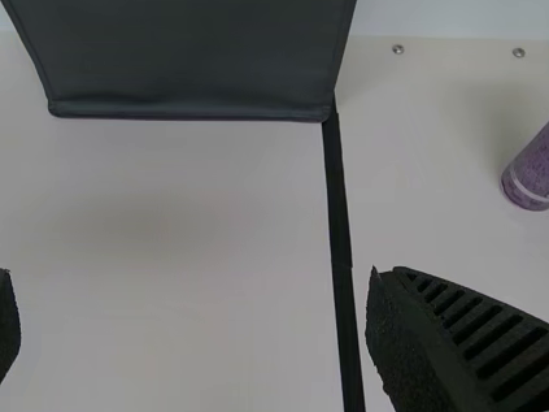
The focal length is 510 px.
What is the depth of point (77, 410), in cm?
41.7
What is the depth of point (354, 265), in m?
0.474
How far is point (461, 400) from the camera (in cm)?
7.4
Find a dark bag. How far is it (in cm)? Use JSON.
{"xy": [140, 29], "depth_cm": 44.3}
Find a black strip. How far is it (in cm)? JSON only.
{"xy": [334, 159], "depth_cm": 52.3}
